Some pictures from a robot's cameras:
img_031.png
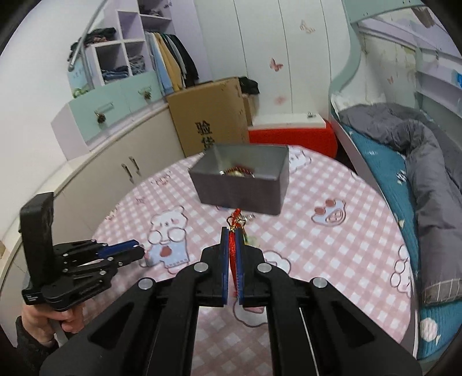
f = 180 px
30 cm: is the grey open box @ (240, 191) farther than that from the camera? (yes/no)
No
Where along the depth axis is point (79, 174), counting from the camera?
54.7 cm
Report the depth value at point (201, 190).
29.2 cm
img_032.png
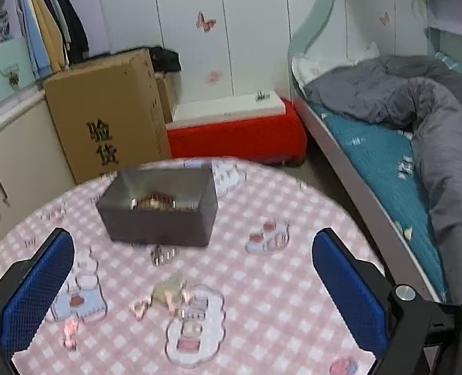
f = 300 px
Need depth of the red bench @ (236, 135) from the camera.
161.0 cm
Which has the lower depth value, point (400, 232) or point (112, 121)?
Point (400, 232)
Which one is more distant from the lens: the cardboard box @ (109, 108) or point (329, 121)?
Point (329, 121)
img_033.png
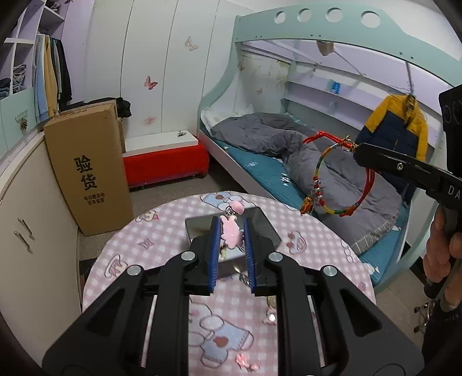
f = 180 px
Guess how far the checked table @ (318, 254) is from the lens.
33.0 cm
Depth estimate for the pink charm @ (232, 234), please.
12.3 cm
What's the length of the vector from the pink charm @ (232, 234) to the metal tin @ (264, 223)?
20.3 cm
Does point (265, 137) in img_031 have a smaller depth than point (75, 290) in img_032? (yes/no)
No
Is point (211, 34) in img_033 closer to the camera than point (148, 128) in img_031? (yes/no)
No
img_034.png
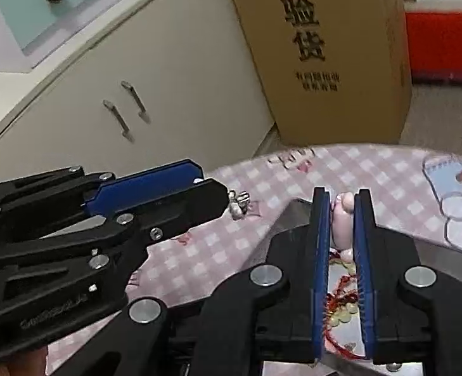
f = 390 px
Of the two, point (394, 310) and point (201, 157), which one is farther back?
Point (201, 157)
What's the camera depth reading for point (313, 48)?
107.9 cm
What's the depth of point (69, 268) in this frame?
12.0 cm
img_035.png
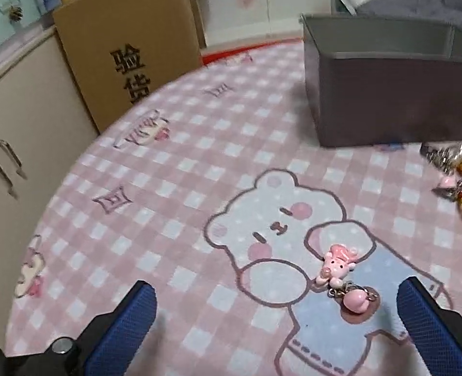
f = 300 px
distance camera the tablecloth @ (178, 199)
18.7 cm
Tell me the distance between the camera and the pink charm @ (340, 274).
13.1 cm
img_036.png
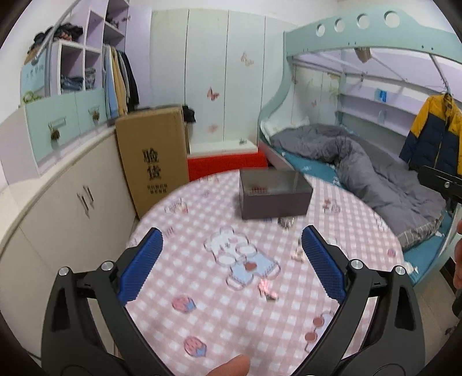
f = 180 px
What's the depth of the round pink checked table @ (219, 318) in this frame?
17.8 cm
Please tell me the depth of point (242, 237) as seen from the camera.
31.3 cm
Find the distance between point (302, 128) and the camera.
165.8 cm
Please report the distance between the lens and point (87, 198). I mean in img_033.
82.6 cm
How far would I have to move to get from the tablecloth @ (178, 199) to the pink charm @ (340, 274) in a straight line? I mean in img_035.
10.7 cm
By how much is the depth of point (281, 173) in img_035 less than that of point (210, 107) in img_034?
97.2 cm
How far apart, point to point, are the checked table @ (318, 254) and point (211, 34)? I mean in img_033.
183.0 cm
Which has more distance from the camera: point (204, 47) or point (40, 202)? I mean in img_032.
Point (204, 47)
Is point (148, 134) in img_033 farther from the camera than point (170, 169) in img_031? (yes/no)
Yes
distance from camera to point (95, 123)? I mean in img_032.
115.4 cm
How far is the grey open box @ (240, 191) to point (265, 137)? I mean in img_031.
128.5 cm
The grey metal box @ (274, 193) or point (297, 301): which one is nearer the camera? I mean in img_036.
Point (297, 301)
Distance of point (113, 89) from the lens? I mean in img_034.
86.7 cm
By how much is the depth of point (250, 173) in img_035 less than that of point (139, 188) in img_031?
21.2 cm
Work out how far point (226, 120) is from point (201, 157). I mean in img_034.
15.4 cm
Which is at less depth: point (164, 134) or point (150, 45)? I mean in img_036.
Point (164, 134)
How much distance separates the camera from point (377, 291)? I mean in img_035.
12.1 cm
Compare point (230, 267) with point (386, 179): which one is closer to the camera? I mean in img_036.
Point (230, 267)
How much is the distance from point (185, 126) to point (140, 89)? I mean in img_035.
87.0 cm
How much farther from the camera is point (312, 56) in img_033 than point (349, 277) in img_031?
145.5 cm
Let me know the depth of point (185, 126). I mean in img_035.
24.3 cm
